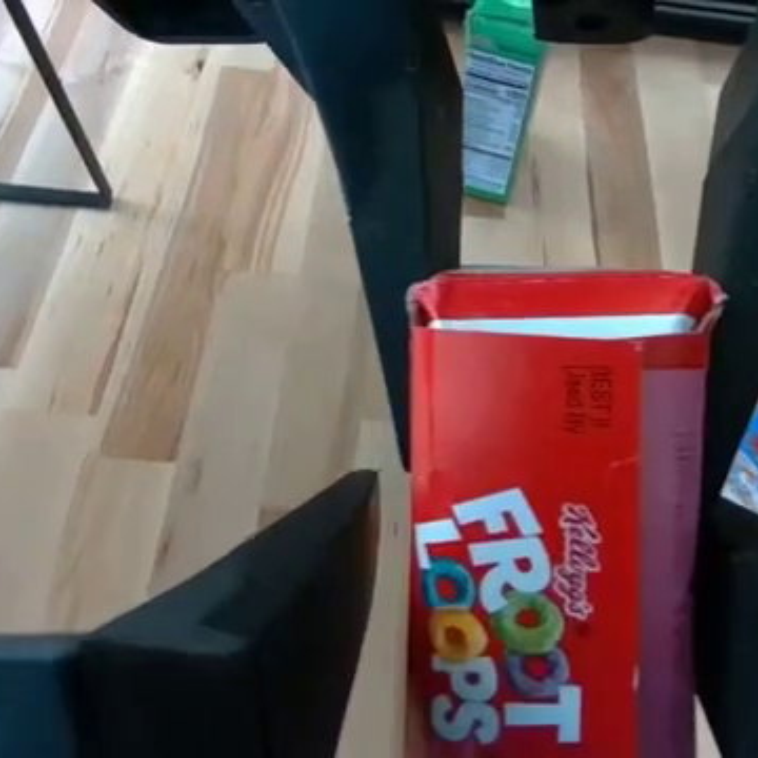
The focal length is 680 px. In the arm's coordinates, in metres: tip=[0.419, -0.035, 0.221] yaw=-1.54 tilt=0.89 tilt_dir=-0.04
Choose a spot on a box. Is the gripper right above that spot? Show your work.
Box: pixel (552, 525)
Where the gripper would land: (524, 503)
Error right in the image ≈ -0.003 m
Error up in the image ≈ -0.015 m
Image right, in the arm's axes = (cos(yaw), sin(yaw)) = (cos(-1.54), sin(-1.54)) = (0.031, -1.000)
Image up, in the arm's axes = (-sin(yaw), cos(yaw)) = (1.000, 0.031)
Move = error right × image right + error up × image up = -0.003 × (0.031, -1.000) + (-0.015) × (1.000, 0.031) = (-0.015, 0.003) m
Goal = tip + move = (0.419, -0.035) + (-0.015, 0.003) = (0.404, -0.032) m
Distance to move = √((-0.015)² + 0.003²) = 0.015 m
Lined up (within 0.02 m)? 0.015 < 0.02, so yes
